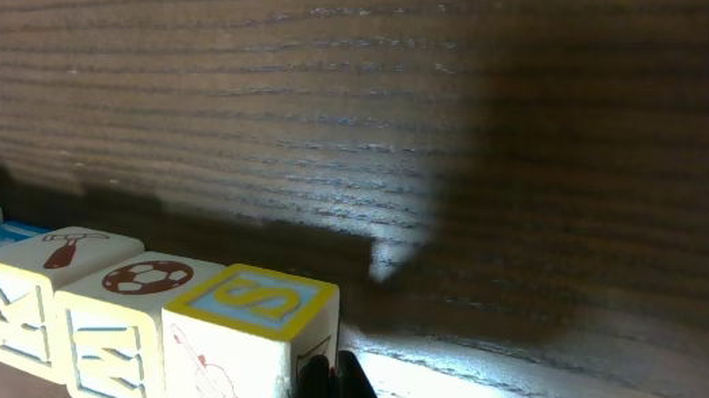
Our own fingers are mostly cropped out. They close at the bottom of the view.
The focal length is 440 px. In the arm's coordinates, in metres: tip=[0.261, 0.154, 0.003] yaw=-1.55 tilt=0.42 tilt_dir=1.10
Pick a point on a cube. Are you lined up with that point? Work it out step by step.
Cube: at (107, 304)
Where the gripper would land: (347, 353)
Gap right in the picture ≈ -0.043 m
Gap up in the picture ≈ 0.019 m
Picture right, in the arm's axes = (cos(yaw), sin(yaw)) = (cos(-1.55), sin(-1.55)) = (0.021, -1.000)
Picture up, in the arm's axes = (-sin(yaw), cos(yaw)) = (1.000, 0.021)
Move = gap right × picture right + gap up × picture up = -0.043 × (0.021, -1.000) + 0.019 × (1.000, 0.021) = (0.018, 0.043) m
New position = tip + move = (0.261, 0.154) + (0.018, 0.043) = (0.279, 0.197) m
Distance to move = √(0.018² + 0.043²) = 0.047 m
Lined up (within 0.02 m)? 0.047 ≥ 0.02, so no
